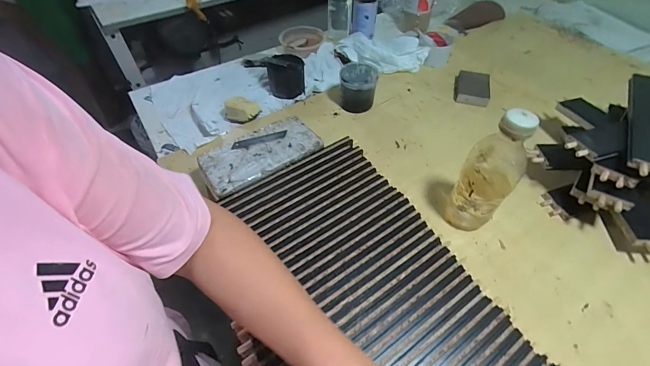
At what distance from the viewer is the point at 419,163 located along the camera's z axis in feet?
2.077

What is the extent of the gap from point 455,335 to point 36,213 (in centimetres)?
41.4

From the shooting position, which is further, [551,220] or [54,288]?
[551,220]

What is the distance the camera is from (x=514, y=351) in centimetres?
37.2

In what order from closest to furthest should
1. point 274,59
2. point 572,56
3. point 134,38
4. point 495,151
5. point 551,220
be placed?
point 495,151
point 551,220
point 274,59
point 572,56
point 134,38

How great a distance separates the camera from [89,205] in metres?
0.221

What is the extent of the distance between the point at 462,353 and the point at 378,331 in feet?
0.320

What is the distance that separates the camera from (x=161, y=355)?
0.242 metres

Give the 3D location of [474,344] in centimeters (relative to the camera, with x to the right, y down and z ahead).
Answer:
(17.6, 19.1, 37.7)

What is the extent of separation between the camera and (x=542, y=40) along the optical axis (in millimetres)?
940

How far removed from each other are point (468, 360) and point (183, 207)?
35.2 centimetres

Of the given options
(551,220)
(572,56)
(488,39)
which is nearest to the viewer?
(551,220)

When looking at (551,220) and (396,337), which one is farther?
(551,220)

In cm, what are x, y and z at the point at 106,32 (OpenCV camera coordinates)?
(-68.1, -46.8, 99.5)

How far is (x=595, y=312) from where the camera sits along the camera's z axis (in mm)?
450

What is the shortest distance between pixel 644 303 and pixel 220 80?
893 mm

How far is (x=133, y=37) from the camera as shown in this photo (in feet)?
4.384

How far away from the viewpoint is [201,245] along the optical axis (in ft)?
1.002

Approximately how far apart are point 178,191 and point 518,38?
1.102 metres

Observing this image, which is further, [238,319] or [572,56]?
[572,56]

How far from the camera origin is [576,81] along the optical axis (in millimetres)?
836

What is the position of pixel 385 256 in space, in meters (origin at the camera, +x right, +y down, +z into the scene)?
(0.084, 0.102, 0.443)

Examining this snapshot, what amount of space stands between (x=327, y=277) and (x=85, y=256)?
282 mm
